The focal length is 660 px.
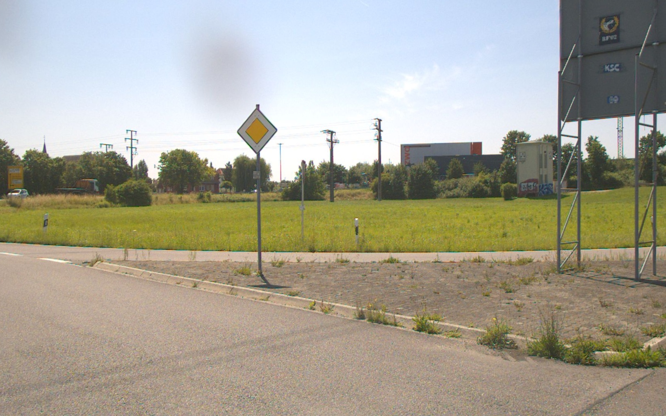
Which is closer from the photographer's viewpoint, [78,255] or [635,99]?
[635,99]

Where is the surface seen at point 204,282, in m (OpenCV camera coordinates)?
(-2.24, 1.24, 11.59)

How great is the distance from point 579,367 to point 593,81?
8.48 meters

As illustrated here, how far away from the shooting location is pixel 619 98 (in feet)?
42.1

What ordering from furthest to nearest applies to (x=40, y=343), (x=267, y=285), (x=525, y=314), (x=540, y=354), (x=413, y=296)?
1. (x=267, y=285)
2. (x=413, y=296)
3. (x=525, y=314)
4. (x=40, y=343)
5. (x=540, y=354)

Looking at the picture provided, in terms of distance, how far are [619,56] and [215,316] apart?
30.2 ft

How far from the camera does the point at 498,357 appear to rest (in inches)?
260

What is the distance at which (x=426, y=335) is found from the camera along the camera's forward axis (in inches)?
299

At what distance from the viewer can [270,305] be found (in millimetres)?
9604

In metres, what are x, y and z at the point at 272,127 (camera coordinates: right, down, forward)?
(-1.10, -1.41, 12.17)

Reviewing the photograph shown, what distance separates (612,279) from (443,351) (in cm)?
588

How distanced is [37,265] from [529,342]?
39.3 ft

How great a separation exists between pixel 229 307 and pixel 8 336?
299 cm

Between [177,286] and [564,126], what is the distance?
7.80 metres

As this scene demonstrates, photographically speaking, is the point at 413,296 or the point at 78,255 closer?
the point at 413,296

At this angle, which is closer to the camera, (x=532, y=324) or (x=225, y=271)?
(x=532, y=324)

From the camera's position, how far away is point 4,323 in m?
8.28

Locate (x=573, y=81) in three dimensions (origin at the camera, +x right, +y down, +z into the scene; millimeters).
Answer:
(4926, -2469, 13467)

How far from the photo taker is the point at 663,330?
7221mm

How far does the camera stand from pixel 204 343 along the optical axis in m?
7.17

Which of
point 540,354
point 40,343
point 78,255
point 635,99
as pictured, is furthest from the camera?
point 78,255

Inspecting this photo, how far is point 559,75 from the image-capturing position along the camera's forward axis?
41.4 ft

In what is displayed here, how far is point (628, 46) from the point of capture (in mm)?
12589
